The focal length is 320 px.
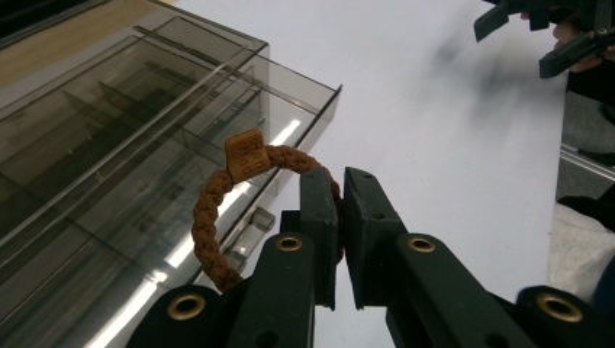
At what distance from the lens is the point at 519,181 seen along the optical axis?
0.30 meters

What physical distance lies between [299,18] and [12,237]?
401 millimetres

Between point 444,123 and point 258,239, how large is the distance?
0.27 meters

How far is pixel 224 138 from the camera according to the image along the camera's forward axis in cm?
22.0

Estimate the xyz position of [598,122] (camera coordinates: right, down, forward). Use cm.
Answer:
(124.0, -22.1, 133.5)

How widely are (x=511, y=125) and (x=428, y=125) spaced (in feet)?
0.32

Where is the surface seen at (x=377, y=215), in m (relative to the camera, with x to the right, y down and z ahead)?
(0.018, 0.010, 0.079)

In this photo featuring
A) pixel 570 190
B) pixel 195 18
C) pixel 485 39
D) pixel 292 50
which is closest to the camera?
pixel 195 18

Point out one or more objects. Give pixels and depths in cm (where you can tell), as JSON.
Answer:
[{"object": "little handle", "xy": [254, 221], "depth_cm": 15.6}, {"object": "braided brown bracelet", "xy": [218, 218]}, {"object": "smoky clear drawer box", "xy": [131, 131]}]

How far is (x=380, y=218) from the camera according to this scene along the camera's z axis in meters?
0.08

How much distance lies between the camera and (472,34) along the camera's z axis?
45.0 cm

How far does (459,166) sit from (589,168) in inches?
50.90

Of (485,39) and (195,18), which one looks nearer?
(195,18)

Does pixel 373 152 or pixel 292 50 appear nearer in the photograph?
pixel 373 152

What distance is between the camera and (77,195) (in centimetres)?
13.6

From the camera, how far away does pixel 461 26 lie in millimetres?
456

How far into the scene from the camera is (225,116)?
0.21 metres

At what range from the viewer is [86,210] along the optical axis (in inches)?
5.71
